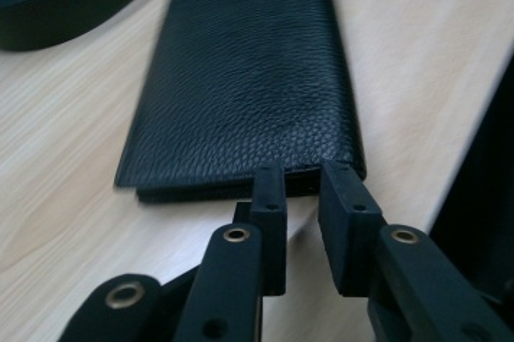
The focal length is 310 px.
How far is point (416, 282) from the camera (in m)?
0.06
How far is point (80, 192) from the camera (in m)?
0.14
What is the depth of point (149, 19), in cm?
21.0
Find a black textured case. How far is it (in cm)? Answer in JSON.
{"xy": [247, 106], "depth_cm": 13.4}
